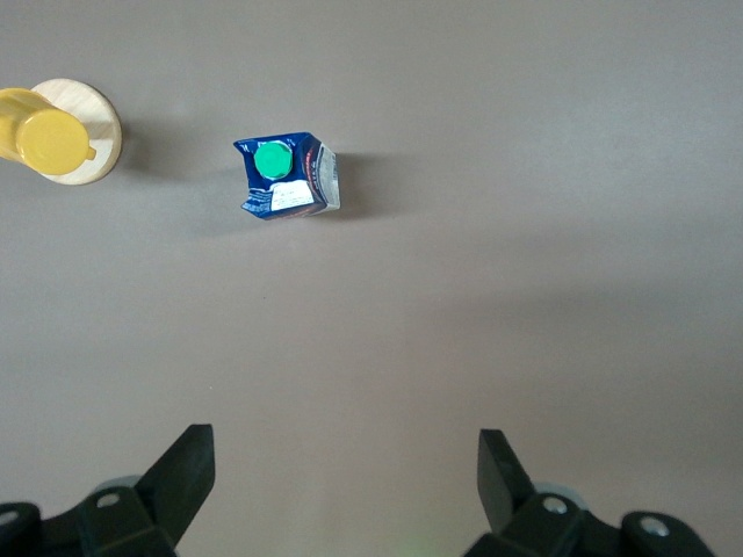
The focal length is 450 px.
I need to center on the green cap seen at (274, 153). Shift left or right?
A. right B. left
B. left
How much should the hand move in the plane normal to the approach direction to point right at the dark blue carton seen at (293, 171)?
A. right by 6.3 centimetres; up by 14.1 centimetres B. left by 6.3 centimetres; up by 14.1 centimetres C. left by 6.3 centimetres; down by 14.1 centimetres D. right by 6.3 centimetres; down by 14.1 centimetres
B. left by 6.3 centimetres; up by 14.1 centimetres
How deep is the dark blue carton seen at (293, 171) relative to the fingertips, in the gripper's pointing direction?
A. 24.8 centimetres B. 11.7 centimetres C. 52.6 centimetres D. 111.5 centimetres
A. 24.8 centimetres
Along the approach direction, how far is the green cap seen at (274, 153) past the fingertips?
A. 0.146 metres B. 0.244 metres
B. 0.244 metres
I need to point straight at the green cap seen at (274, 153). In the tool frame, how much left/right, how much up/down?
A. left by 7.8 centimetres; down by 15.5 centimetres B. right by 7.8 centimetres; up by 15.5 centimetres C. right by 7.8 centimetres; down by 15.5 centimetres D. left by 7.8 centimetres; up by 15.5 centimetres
D. left by 7.8 centimetres; up by 15.5 centimetres
